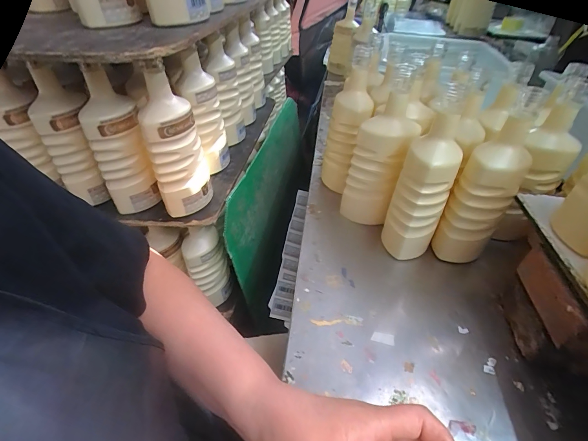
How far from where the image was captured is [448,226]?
0.467m

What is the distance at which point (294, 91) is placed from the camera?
1417 mm

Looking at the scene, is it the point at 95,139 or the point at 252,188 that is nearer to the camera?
the point at 95,139

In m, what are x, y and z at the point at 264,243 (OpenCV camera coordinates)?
(-0.070, 0.053, 0.742)

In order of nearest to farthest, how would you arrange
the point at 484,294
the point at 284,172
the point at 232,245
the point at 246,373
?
the point at 246,373 < the point at 484,294 < the point at 232,245 < the point at 284,172

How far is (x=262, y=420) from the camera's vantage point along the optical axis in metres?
0.225

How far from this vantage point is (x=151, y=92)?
0.431 m

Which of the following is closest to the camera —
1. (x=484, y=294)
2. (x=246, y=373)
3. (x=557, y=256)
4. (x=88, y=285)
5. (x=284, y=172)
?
(x=88, y=285)

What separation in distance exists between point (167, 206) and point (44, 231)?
31.6cm

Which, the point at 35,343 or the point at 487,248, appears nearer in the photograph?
the point at 35,343

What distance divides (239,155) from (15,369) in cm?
57.7

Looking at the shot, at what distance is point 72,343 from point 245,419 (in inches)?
5.15

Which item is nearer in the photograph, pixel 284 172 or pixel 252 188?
pixel 252 188

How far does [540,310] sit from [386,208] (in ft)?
0.795

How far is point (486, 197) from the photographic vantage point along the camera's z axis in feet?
1.357

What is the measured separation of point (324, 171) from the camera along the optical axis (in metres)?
0.626

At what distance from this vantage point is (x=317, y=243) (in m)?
0.516

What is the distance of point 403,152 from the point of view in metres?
0.456

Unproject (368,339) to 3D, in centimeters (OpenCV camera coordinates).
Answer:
(9.3, 14.9, 39.0)

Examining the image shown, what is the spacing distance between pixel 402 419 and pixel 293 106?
809 millimetres

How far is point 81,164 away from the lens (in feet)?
1.645

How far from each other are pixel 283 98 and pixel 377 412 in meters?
1.204

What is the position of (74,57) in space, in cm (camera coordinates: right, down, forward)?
(-24.2, -17.9, 34.5)
